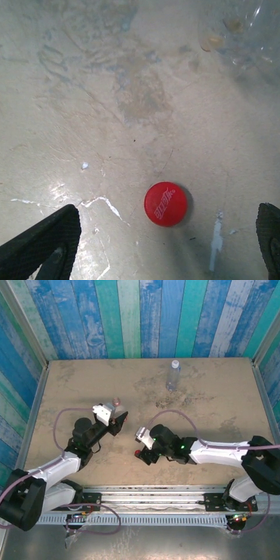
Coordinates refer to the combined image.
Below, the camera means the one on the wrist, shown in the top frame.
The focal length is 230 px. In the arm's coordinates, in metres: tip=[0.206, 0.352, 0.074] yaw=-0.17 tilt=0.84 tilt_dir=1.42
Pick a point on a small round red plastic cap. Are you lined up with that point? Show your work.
Small round red plastic cap: pixel (166, 204)
Where the gripper would land if lowered straight down: (171, 219)
Error right in the picture: about -0.004 m
Error up in the picture: about 0.010 m
Picture right, in the arm's axes = (cos(yaw), sin(yaw)) = (cos(-0.17), sin(-0.17)) = (0.986, -0.169)
Picture up, in the arm's axes = (-sin(yaw), cos(yaw)) = (0.169, 0.986)
Move = error right * picture right + error up * picture up = -0.004 * (0.986, -0.169) + 0.010 * (0.169, 0.986) = (-0.002, 0.011) m
New position = tip + move = (0.206, 0.352) + (-0.002, 0.011) = (0.204, 0.363) m
Length of the move = sqrt((-0.002)^2 + 0.011^2) = 0.011 m
Lined up (within 0.02 m)? 0.011 < 0.02, so yes
